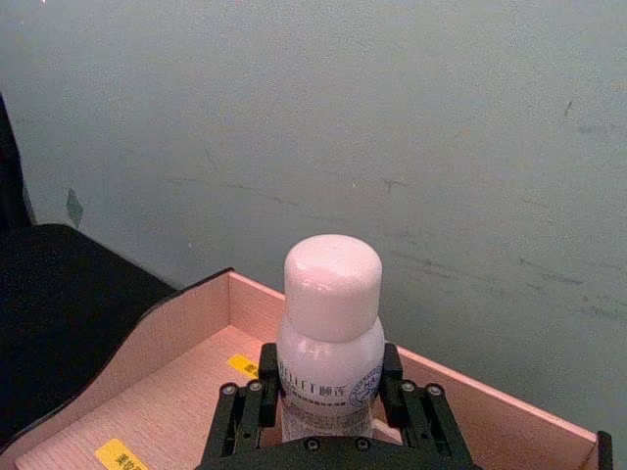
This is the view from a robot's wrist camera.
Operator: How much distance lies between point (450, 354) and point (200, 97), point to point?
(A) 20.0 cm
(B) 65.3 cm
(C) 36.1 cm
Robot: (C) 36.1 cm
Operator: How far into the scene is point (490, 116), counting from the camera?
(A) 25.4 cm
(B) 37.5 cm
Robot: (A) 25.4 cm
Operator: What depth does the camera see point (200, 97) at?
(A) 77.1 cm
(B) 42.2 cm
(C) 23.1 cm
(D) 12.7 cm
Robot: (B) 42.2 cm
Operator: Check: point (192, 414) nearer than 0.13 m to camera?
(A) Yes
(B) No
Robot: (B) No
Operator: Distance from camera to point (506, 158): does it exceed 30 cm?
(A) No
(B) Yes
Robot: (A) No
